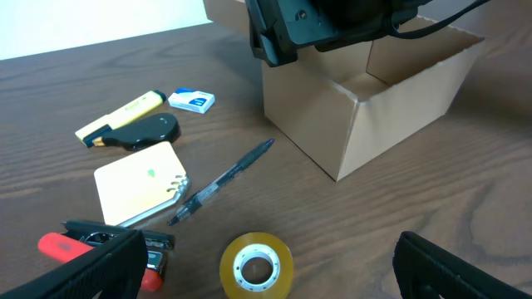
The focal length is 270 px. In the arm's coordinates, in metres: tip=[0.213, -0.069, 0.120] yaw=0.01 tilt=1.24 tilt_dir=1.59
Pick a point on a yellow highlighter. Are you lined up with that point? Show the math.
Yellow highlighter: at (115, 120)
Where the gripper would land if lowered straight down: below the image
Gap right in the image ≈ -0.191 m
Gap up in the image ≈ 0.215 m
Image right, in the arm's axes = (cos(yaw), sin(yaw)) = (cos(0.01), sin(0.01)) = (1.000, 0.010)
Image up, in the arm's axes = (-sin(yaw), cos(yaw)) = (-0.010, 1.000)
Move = gap right · image right + gap up · image up = -0.191 · (1.000, 0.010) + 0.215 · (-0.010, 1.000) = (-0.193, 0.213) m
New position = tip + move = (0.213, -0.069) + (-0.193, 0.213) = (0.020, 0.144) m
Length of the move = √((-0.193)² + 0.213²) = 0.287 m
Lined up (within 0.02 m)? 0.287 ≥ 0.02, so no
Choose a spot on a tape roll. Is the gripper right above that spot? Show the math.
Tape roll: at (253, 245)
Where the gripper would land if lowered straight down: below the image
Gap right in the image ≈ -0.012 m
Gap up in the image ≈ 0.053 m
Image right, in the arm's axes = (cos(yaw), sin(yaw)) = (cos(0.01), sin(0.01)) = (1.000, 0.010)
Image up, in the arm's axes = (-sin(yaw), cos(yaw)) = (-0.010, 1.000)
Move = gap right · image right + gap up · image up = -0.012 · (1.000, 0.010) + 0.053 · (-0.010, 1.000) = (-0.013, 0.053) m
New position = tip + move = (0.213, -0.069) + (-0.013, 0.053) = (0.200, -0.016) m
Length of the move = √((-0.013)² + 0.053²) = 0.055 m
Lined up (within 0.02 m)? 0.055 ≥ 0.02, so no
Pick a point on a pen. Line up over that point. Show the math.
Pen: at (193, 203)
Where the gripper would land if lowered straight down: below the image
Gap right in the image ≈ -0.072 m
Gap up in the image ≈ 0.099 m
Image right, in the arm's axes = (cos(yaw), sin(yaw)) = (cos(0.01), sin(0.01)) = (1.000, 0.010)
Image up, in the arm's axes = (-sin(yaw), cos(yaw)) = (-0.010, 1.000)
Move = gap right · image right + gap up · image up = -0.072 · (1.000, 0.010) + 0.099 · (-0.010, 1.000) = (-0.073, 0.098) m
New position = tip + move = (0.213, -0.069) + (-0.073, 0.098) = (0.140, 0.029) m
Length of the move = √((-0.073)² + 0.098²) = 0.122 m
Lined up before the move (within 0.02 m)? 0.122 ≥ 0.02, so no
